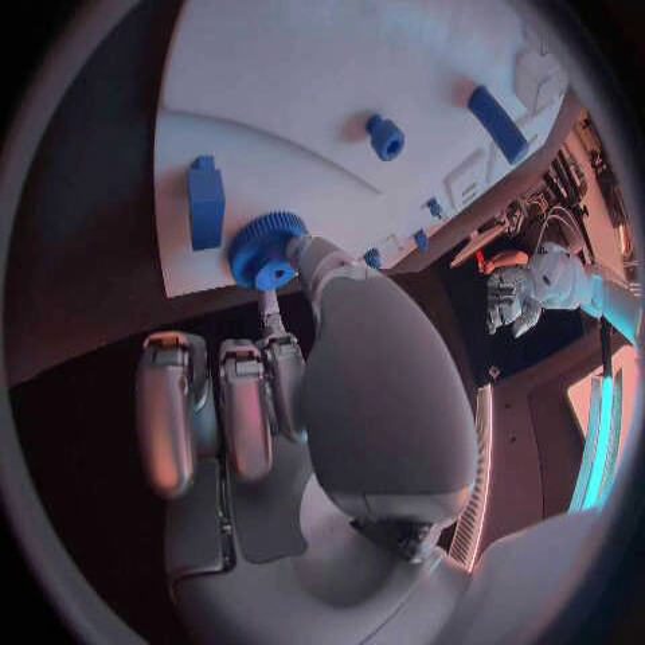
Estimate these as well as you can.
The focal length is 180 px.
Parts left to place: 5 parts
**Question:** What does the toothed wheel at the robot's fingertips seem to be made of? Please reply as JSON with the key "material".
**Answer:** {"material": "plastic"}

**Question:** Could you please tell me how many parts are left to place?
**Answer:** There are 5 parts left to place.

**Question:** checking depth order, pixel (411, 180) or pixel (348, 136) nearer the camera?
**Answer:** pixel (348, 136)

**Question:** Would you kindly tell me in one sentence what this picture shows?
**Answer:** It shows a wide-angle view of a robotic hand gripping a part at the edge of a pale board, with more parts nearby and another robotic hand in the background.

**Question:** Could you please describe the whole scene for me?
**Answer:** A grey robotic hand is reaching toward a pale surface and holding a round, toothed part between its fingers. Several other blue pieces of different shapes sit on the same surface. Another robotic hand and a glowing cyan light can be seen on the right, all framed by the dark round edge of a wide-angle lens.

